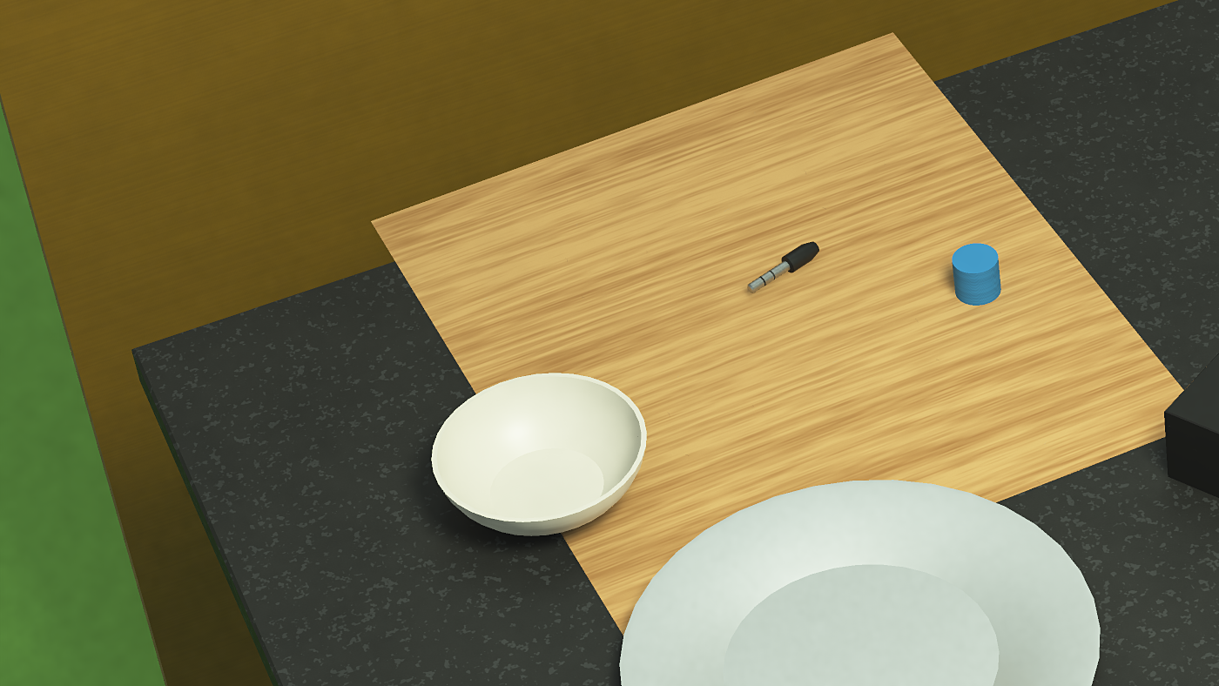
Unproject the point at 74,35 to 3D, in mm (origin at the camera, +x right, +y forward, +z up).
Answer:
(-350, 2837, 201)

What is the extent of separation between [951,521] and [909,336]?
0.172m

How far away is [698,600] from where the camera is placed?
2.373 metres

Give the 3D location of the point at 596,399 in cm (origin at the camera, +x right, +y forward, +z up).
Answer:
(-0.7, 248.3, -3.2)

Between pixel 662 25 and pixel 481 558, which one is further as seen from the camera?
pixel 662 25

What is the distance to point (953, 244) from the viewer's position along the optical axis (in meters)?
2.586

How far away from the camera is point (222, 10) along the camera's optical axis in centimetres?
286.6

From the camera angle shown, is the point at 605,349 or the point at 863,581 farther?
the point at 605,349

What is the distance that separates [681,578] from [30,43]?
69.1 cm

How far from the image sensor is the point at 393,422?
8.306ft

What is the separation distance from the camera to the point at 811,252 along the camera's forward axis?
2.584 m

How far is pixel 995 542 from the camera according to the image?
7.792ft

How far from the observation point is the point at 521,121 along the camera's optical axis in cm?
300.9

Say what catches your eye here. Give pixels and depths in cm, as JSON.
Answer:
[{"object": "plug", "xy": [786, 265], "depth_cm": 257.9}]

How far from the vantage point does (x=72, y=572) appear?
3438mm

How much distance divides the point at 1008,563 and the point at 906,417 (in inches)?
5.77

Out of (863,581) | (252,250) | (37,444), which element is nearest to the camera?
(863,581)

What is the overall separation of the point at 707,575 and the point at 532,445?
0.161 meters
